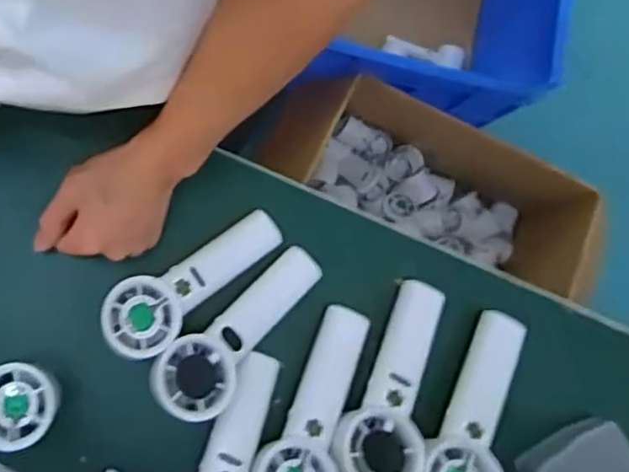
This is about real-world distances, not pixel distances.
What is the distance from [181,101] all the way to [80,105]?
73 millimetres

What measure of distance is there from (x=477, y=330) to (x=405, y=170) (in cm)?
68.6

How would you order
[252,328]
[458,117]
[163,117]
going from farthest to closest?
[458,117] > [252,328] > [163,117]

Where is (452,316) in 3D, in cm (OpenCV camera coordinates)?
(10.5, 5.9, 58.3)

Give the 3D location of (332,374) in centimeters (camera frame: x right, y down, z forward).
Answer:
(0.8, 10.1, 54.2)

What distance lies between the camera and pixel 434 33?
147.1 centimetres

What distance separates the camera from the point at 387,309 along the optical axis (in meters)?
0.565

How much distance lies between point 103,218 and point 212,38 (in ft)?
0.558

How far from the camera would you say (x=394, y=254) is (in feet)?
1.927

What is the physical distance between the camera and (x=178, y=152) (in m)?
0.475

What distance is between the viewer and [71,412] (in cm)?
53.9

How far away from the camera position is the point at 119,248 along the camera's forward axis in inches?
19.55

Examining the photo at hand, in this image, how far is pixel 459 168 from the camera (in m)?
1.255

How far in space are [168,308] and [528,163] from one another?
0.779 metres

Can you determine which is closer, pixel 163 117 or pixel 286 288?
pixel 163 117

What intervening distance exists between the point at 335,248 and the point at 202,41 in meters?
0.222

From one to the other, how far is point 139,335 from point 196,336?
1.69 inches

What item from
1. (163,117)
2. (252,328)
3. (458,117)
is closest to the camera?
(163,117)

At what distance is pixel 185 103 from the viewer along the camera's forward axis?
0.453m

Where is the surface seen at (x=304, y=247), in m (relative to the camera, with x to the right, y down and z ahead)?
(-0.012, 0.006, 0.556)

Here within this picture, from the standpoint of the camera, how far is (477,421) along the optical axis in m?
0.548

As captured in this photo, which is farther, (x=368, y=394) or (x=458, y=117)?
(x=458, y=117)

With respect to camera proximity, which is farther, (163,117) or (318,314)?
(318,314)
